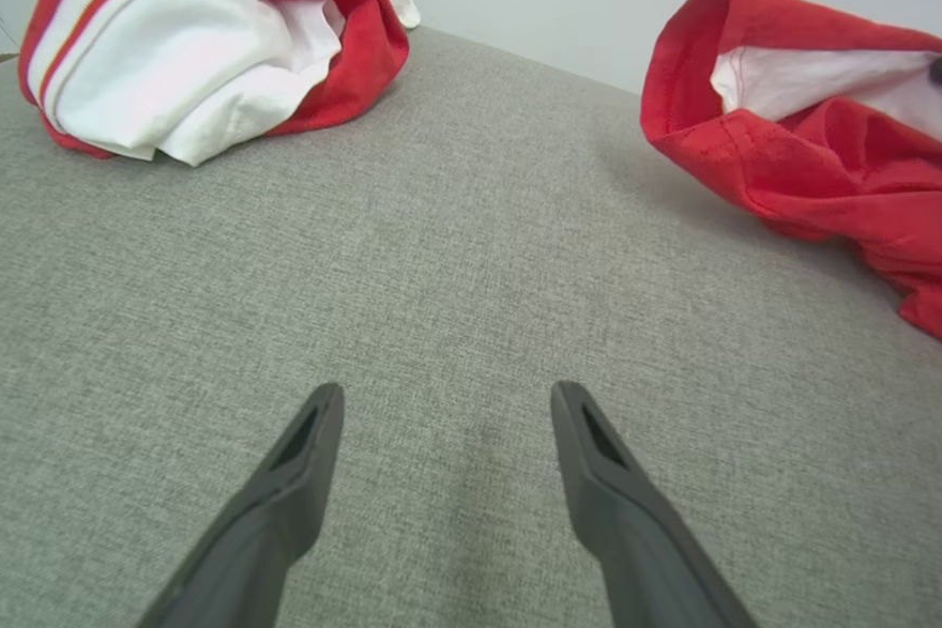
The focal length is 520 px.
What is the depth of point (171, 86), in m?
0.174
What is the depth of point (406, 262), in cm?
17.6
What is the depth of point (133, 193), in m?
0.175
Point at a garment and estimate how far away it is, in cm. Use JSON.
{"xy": [177, 64], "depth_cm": 17.5}
